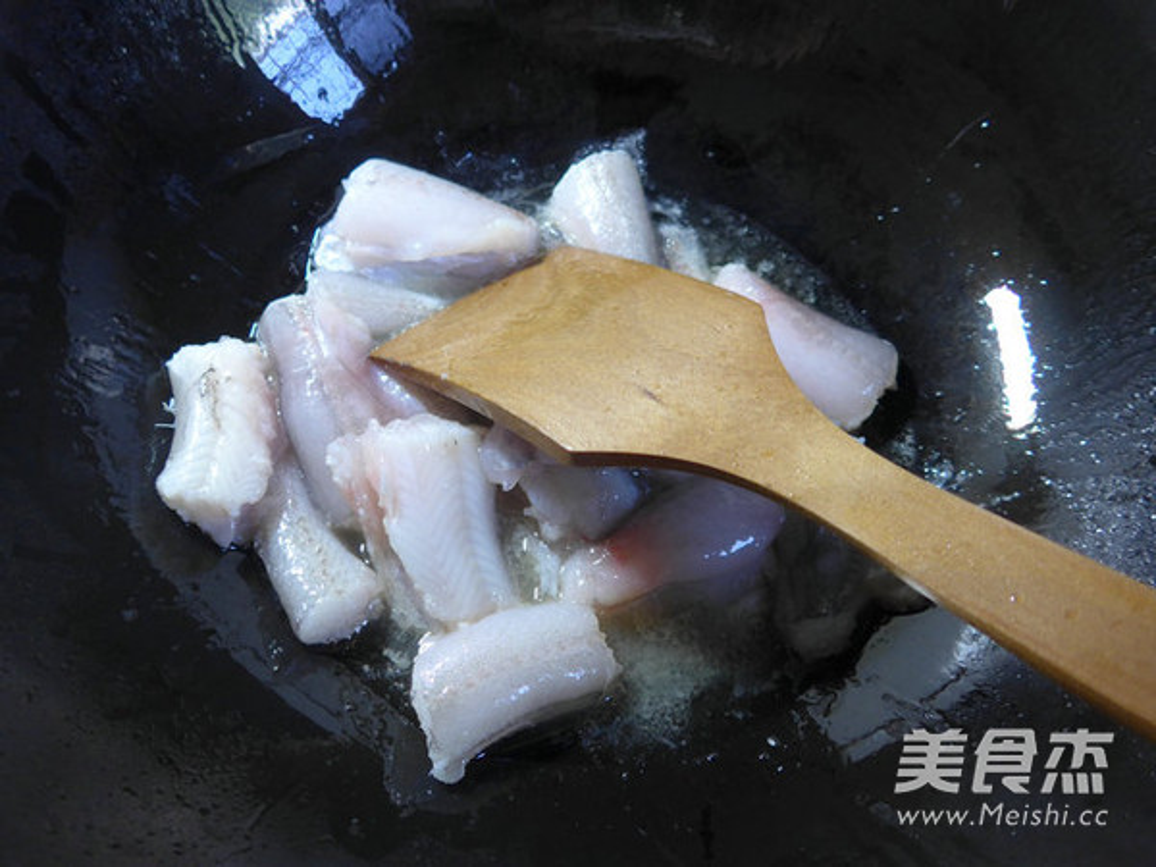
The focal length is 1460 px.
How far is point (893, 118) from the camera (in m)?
0.372
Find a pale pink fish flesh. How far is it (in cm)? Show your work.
Pixel: (220, 438)
Edge pixels: (218, 544), (224, 338)
Size in the image = sqrt((224 - 218)^2 + (544 - 338)^2) = 206 px
Actual size: about 4.5 cm
Distance = focal length * actual size / size in the image = 1460 * 4.5 / 206 = 31.9 cm
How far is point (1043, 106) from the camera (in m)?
0.352
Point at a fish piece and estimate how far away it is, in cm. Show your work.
Pixel: (326, 386)
Edge pixels: (307, 297), (351, 519)
Size in the image = sqrt((351 - 307)^2 + (519 - 297)^2) = 226 px
Actual size: about 5.1 cm
Distance = focal length * actual size / size in the image = 1460 * 5.1 / 226 = 32.9 cm
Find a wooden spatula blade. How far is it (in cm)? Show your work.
Pixel: (598, 357)
Edge pixels: (382, 345), (787, 376)
Size in the image = sqrt((787 - 382)^2 + (376 - 345)^2) = 406 px
Actual size: about 8.7 cm
Distance = focal length * actual size / size in the image = 1460 * 8.7 / 406 = 31.3 cm
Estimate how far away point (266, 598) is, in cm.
32.0
